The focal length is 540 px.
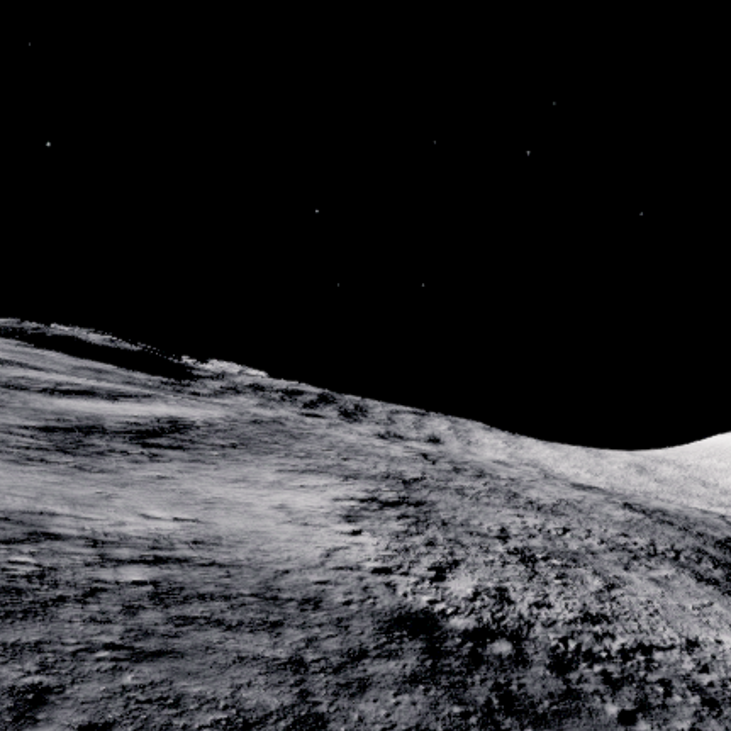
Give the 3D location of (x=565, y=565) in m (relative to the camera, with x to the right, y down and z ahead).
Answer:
(9.68, 9.92, 27.74)

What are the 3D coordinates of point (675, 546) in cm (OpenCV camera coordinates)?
(2163, 1290, 4026)

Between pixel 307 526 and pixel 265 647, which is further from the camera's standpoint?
pixel 307 526

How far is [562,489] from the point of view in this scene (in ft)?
194

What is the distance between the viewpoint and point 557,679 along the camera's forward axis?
567 inches

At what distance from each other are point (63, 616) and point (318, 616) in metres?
6.23

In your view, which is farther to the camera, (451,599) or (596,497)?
(596,497)

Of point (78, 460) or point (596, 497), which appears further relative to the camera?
point (596, 497)

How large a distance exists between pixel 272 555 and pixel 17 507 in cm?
798

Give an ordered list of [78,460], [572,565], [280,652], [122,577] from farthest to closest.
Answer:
[572,565] → [78,460] → [122,577] → [280,652]

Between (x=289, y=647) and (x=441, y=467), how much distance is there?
45.0 m

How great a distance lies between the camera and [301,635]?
1288cm

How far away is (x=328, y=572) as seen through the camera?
18017 millimetres

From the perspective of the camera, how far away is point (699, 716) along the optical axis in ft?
47.2

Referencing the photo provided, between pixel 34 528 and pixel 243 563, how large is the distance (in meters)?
5.95

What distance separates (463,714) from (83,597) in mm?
8271

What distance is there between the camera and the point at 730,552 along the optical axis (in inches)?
1709

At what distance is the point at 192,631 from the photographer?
1139 centimetres

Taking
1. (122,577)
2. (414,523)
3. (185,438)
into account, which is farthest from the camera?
(185,438)

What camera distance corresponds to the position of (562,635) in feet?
58.1

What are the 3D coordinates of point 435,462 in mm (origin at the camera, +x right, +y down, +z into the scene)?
(7241, 10666, 59697)

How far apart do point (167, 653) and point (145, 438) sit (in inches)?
1128

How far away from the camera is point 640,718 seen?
13.5m
